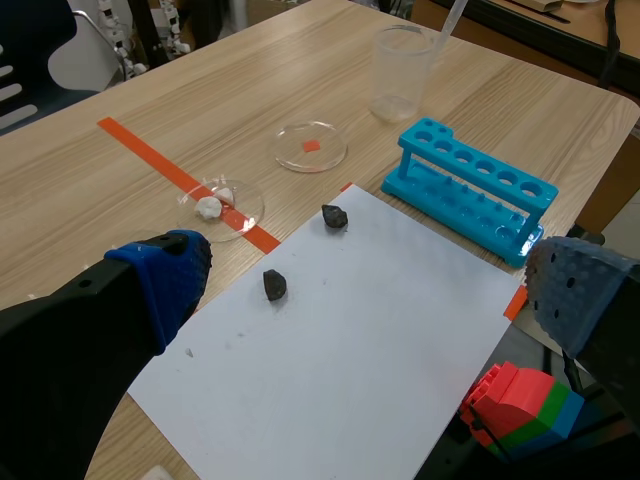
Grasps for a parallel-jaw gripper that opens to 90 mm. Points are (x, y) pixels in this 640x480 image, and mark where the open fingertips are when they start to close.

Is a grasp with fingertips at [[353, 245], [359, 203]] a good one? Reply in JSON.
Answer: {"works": false, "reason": "misses"}

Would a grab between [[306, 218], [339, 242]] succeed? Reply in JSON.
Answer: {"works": false, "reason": "slips"}

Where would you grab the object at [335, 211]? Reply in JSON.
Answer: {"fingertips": [[329, 242], [335, 201]]}

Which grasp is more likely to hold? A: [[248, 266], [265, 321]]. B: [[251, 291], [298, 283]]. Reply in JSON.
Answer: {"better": "B", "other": "slips"}

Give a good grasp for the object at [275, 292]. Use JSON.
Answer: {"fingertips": [[253, 294], [296, 283]]}

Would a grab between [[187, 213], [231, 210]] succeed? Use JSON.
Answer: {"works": true}

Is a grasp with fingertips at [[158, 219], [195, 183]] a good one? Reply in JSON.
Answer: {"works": false, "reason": "misses"}

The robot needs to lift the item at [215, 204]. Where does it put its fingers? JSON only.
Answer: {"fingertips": [[186, 218], [232, 206]]}

